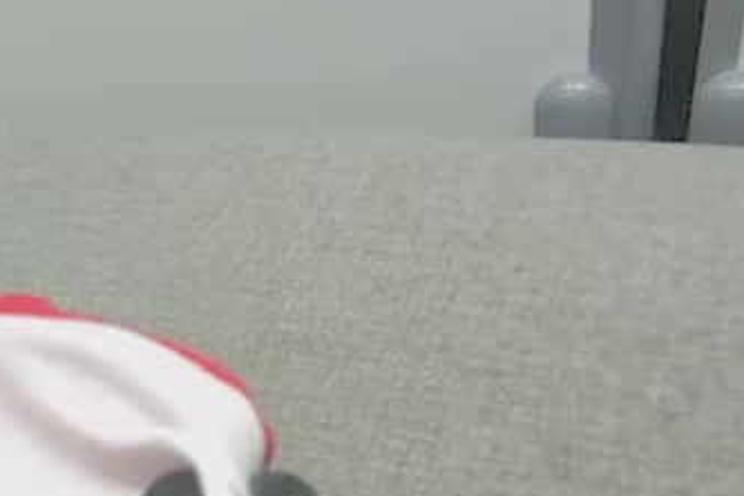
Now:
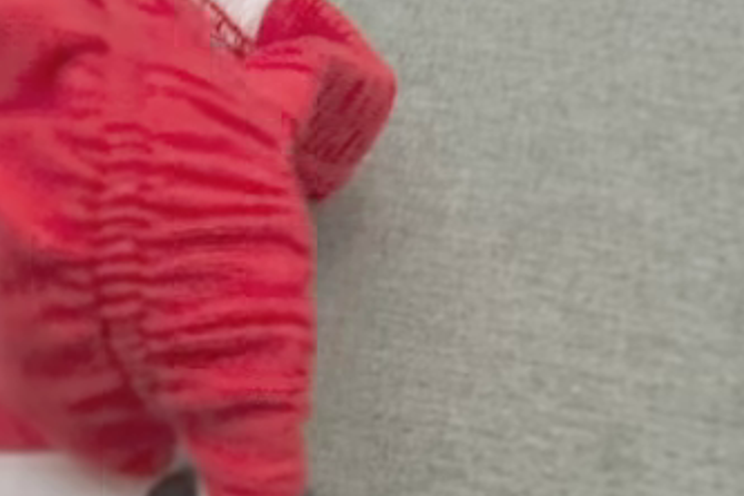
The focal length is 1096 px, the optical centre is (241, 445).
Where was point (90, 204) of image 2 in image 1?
out of view
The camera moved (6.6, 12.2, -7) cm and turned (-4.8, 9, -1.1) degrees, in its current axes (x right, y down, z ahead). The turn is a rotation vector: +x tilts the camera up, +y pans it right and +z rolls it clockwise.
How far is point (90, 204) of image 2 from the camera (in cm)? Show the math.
Same point in image 1: out of view, so can't triangulate
Depth by eye ≈ 10.4 cm
